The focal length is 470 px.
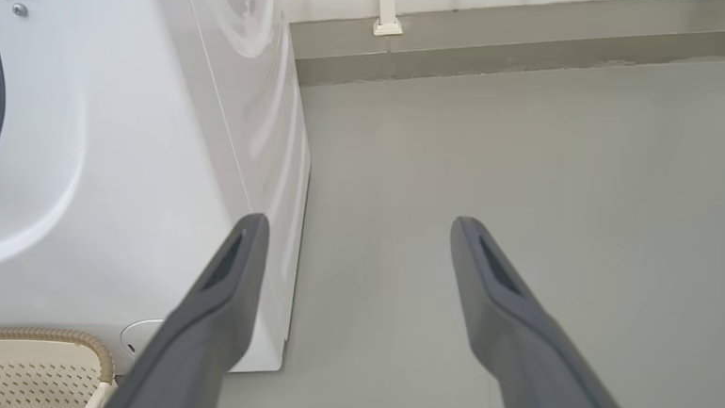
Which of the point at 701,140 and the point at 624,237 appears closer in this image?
the point at 624,237

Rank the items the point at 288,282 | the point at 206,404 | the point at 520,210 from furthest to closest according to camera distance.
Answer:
1. the point at 520,210
2. the point at 288,282
3. the point at 206,404

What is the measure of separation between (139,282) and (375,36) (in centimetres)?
83.8

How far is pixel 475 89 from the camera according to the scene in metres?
1.001

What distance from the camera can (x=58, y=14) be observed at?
0.887 feet

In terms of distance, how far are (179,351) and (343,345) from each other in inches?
20.39

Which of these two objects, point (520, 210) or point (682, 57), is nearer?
point (520, 210)

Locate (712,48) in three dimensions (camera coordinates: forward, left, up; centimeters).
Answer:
(100.1, -76.5, 33.8)

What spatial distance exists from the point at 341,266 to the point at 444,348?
177 mm

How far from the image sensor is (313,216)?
73.9cm

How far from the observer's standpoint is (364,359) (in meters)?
0.554

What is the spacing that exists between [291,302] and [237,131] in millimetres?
272

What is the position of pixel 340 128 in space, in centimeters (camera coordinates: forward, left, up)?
(92.6, 4.3, 15.0)

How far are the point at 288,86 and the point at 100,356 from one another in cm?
39.2

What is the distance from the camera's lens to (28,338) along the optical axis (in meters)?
0.455

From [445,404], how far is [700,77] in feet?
2.946

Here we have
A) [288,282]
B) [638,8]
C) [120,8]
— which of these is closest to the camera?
[120,8]

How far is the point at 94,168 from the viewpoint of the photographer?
33.4 centimetres

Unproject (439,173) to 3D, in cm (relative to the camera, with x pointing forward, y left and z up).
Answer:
(79.5, -13.0, 5.1)

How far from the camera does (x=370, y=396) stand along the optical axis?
522mm

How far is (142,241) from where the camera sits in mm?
386

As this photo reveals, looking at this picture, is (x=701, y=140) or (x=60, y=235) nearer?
(x=60, y=235)

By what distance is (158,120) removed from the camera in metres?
0.307
